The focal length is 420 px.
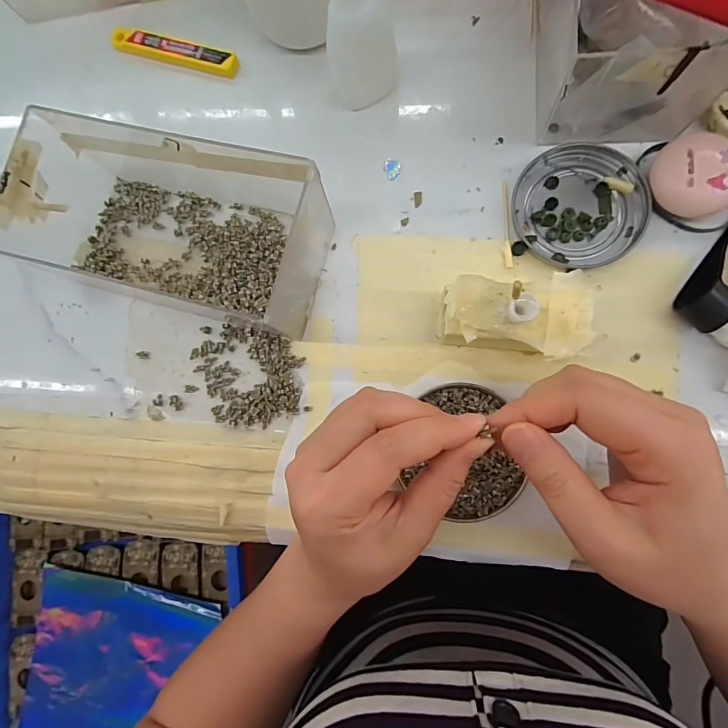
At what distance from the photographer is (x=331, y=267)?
28.2 cm

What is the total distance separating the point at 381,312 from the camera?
0.901 feet

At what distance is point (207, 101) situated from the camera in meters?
0.308

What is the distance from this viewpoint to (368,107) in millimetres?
291

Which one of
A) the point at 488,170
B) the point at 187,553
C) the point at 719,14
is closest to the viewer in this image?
the point at 719,14

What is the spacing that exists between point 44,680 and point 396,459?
0.700 meters

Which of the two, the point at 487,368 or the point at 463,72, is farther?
the point at 463,72

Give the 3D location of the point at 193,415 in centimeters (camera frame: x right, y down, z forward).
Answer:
(-11.5, 3.5, 28.1)

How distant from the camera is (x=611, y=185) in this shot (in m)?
0.261

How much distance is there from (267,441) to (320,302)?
3.87 inches

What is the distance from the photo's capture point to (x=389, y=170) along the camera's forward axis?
28.5 centimetres

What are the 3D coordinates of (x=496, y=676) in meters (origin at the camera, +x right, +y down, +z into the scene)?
(0.069, 0.163, 0.217)

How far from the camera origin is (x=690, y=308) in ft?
0.769

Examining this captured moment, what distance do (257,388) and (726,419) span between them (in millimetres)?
282

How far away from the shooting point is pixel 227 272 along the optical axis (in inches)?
11.03

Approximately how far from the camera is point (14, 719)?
0.549 m

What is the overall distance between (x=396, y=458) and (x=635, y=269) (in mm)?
203

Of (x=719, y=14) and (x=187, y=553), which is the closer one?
(x=719, y=14)

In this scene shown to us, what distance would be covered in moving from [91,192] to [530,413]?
12.49 inches

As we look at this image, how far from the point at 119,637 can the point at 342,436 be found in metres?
0.571

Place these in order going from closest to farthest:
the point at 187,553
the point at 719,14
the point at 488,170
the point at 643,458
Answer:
the point at 643,458 → the point at 719,14 → the point at 488,170 → the point at 187,553

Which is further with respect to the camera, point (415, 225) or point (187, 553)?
point (187, 553)

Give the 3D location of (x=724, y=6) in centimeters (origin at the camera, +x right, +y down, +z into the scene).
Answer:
(16.3, -16.2, 18.8)
